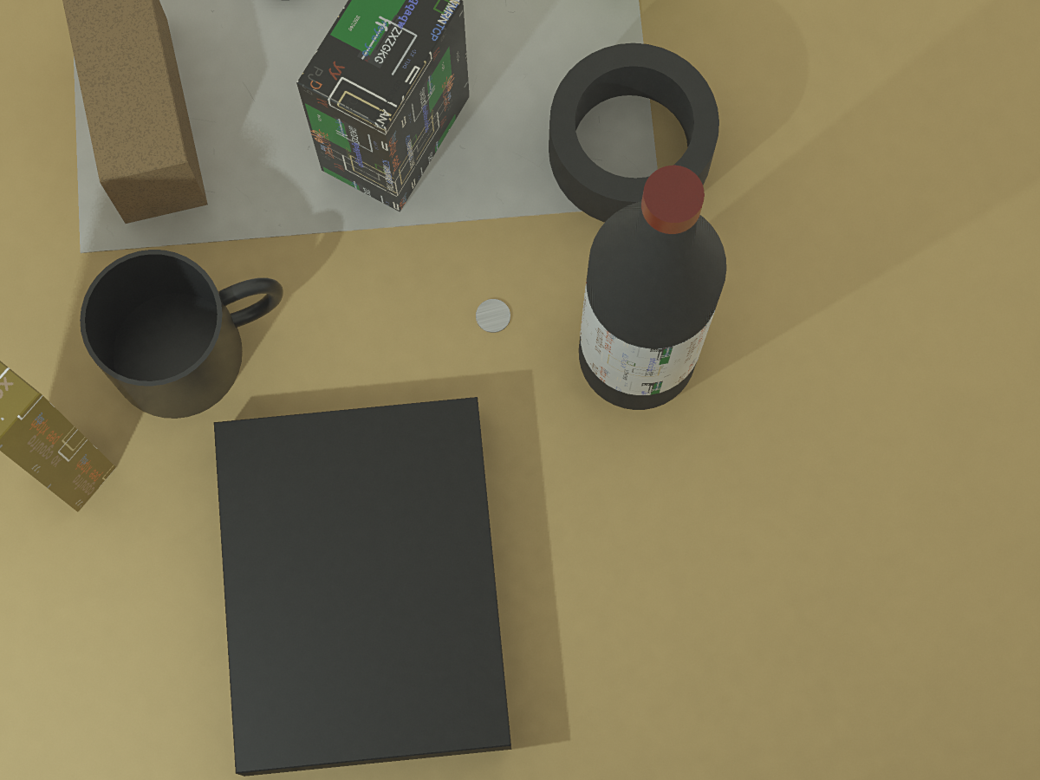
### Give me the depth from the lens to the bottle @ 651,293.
The z-distance from the camera to the bottle @ 651,293 is 1.015 metres.

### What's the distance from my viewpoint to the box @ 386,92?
Looking through the camera, the box @ 386,92 is about 1.114 metres away.

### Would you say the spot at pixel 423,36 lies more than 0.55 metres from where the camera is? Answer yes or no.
Yes.

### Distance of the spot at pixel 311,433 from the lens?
By my estimate, the spot at pixel 311,433 is 1.177 metres from the camera.

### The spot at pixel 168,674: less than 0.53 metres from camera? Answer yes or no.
No.

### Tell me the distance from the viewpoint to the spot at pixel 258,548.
The distance between the lens and the spot at pixel 258,548 is 1.160 metres.

